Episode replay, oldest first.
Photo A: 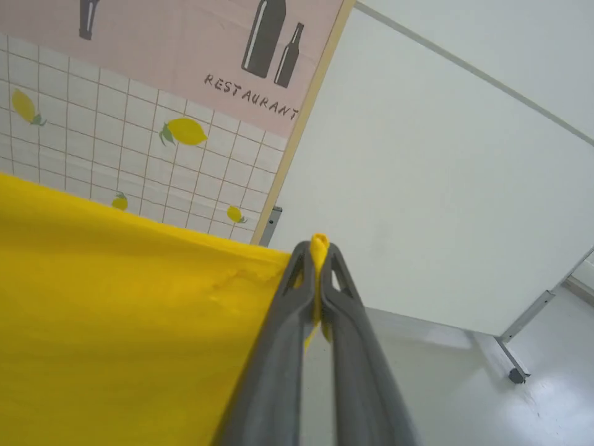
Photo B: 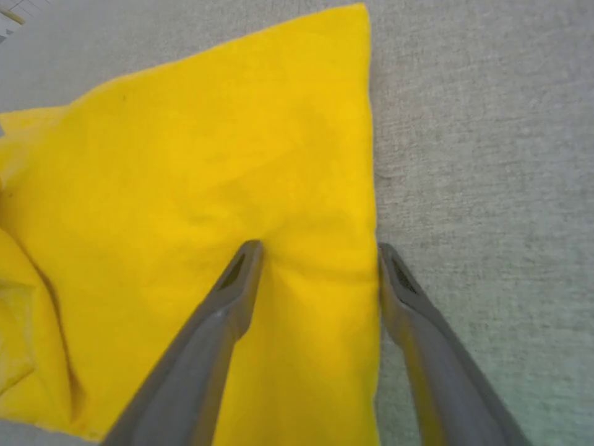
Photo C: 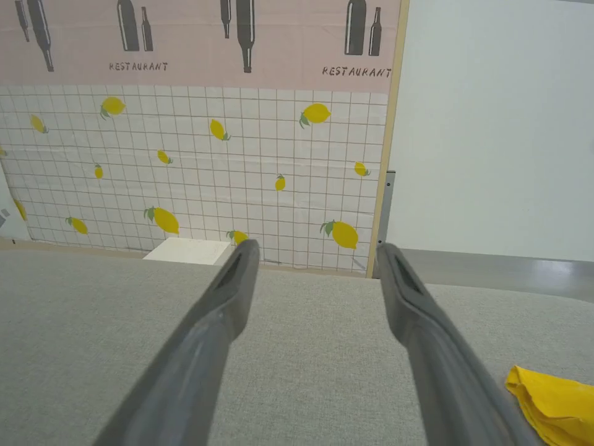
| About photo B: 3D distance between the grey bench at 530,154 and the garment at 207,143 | 11.2 centimetres |
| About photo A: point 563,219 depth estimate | 95.7 centimetres |
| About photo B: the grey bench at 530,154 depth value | 8.5 centimetres |
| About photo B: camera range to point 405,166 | 10.0 centimetres |
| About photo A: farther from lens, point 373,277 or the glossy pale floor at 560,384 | the glossy pale floor at 560,384 |
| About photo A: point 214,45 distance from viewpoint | 51.7 centimetres |
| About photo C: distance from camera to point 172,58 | 82.0 centimetres |
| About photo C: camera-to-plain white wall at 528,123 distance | 88.8 centimetres |
